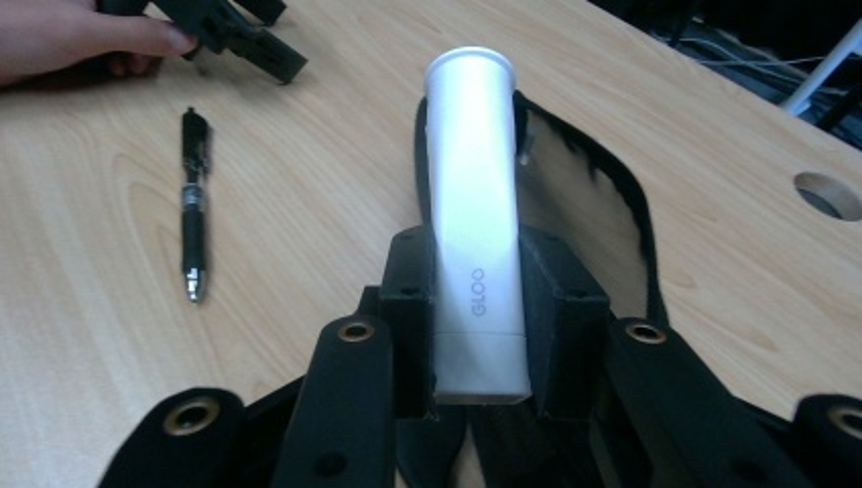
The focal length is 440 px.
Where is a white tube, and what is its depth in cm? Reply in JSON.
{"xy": [470, 181], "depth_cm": 11.4}
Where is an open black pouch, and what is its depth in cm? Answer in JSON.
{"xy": [598, 192], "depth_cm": 21.1}
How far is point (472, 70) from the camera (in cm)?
13.8
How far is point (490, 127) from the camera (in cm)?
12.6
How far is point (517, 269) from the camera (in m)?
0.101
